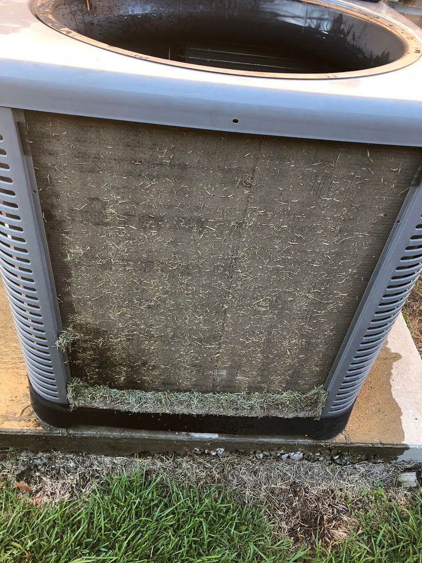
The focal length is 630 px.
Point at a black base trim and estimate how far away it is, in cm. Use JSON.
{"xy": [189, 421], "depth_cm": 150.6}
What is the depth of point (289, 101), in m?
1.037
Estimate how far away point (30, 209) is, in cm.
113.5
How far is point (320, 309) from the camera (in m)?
1.293
